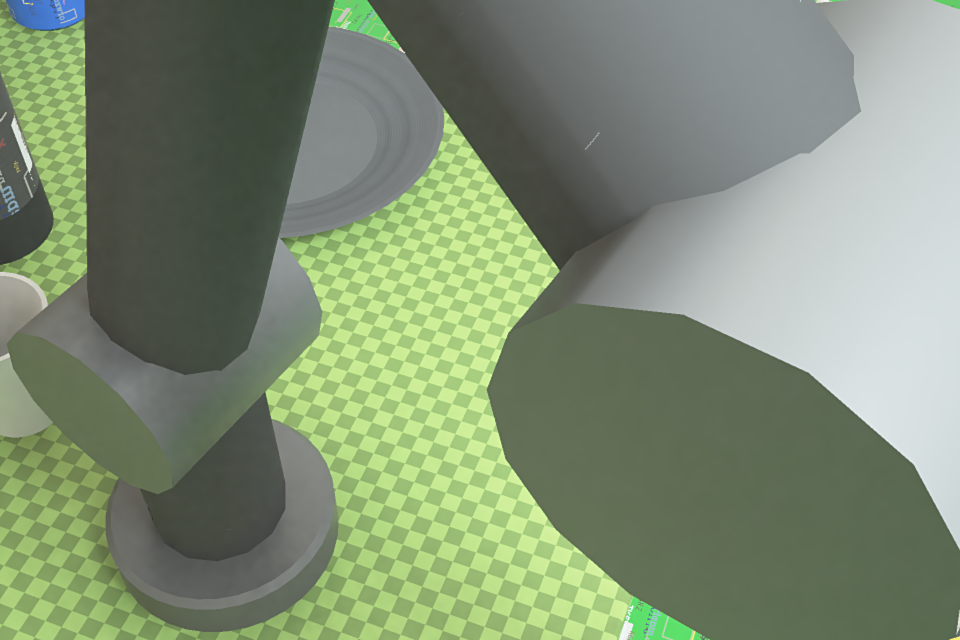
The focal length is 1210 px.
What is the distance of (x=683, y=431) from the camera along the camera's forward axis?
0.719ft

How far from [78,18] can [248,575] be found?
0.58m

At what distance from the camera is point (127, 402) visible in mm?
506

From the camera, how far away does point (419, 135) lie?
915 millimetres

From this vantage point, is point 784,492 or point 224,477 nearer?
point 784,492

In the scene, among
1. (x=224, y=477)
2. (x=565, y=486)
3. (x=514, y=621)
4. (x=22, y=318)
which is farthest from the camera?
(x=22, y=318)

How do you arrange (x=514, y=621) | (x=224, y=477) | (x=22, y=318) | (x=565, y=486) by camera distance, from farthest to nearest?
(x=22, y=318)
(x=514, y=621)
(x=224, y=477)
(x=565, y=486)

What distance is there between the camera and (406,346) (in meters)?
0.80

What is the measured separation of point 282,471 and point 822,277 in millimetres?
515

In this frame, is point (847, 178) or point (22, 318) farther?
point (22, 318)

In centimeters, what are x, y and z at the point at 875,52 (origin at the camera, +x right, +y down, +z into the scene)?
(8.0, -5.4, 24.3)

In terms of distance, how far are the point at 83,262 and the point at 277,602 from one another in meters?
0.32

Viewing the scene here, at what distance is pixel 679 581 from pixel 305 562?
438 mm

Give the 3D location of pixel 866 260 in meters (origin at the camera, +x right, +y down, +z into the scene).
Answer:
(0.066, -0.010, 0.206)

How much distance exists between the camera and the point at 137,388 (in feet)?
1.67

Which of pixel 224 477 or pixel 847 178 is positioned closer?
pixel 847 178

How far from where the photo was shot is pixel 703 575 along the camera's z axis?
24.8 centimetres

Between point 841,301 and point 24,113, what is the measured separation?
2.880 ft

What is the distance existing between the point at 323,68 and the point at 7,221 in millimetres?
284

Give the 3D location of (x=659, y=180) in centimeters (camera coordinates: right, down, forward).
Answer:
(3.4, -2.6, 22.7)

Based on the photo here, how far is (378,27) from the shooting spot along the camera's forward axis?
2.45 m

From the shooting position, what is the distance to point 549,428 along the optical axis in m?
0.24

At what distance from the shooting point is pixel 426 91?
3.091 ft
